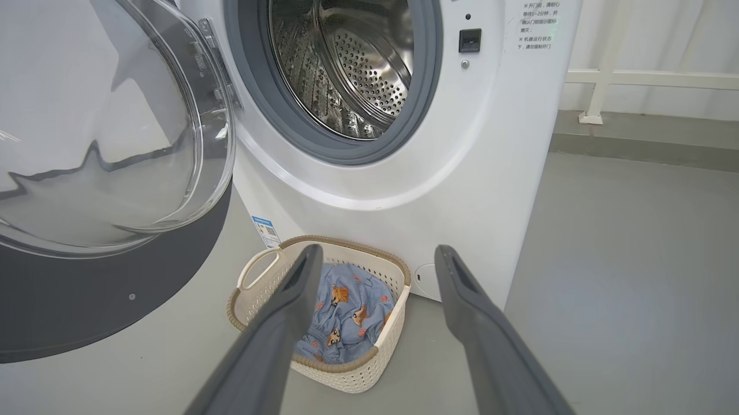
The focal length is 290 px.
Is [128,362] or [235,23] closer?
[235,23]

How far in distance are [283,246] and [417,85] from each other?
0.384 m

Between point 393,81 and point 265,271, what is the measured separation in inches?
19.20

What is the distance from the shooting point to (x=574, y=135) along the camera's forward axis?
0.925m

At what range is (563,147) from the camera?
3.127ft

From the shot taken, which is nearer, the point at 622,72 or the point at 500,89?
the point at 500,89

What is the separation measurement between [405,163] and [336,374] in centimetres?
29.0

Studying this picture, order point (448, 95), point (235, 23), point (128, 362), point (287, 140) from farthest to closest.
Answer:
point (128, 362)
point (287, 140)
point (235, 23)
point (448, 95)

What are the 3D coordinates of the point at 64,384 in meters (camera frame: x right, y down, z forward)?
(-0.593, 0.345, 0.525)

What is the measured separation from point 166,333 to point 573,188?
107.9cm

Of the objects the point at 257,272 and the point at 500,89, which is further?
the point at 257,272

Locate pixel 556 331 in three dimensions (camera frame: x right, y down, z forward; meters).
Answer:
(0.325, 0.213, 0.490)

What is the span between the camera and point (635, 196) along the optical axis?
29.37 inches

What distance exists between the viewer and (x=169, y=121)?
1.314 feet

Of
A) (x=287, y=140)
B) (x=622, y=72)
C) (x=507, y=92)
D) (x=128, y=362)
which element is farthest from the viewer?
(x=622, y=72)

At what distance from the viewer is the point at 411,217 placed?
441mm

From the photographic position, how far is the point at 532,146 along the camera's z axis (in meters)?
0.298

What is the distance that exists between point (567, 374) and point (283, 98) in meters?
0.637

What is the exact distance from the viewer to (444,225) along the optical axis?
42.1 cm

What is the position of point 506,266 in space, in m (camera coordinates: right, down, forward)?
(0.199, 0.083, 0.411)

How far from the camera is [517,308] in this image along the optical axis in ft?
1.750

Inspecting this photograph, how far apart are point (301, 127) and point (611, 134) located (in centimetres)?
98.9

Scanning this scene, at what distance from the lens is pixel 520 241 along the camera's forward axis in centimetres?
37.6
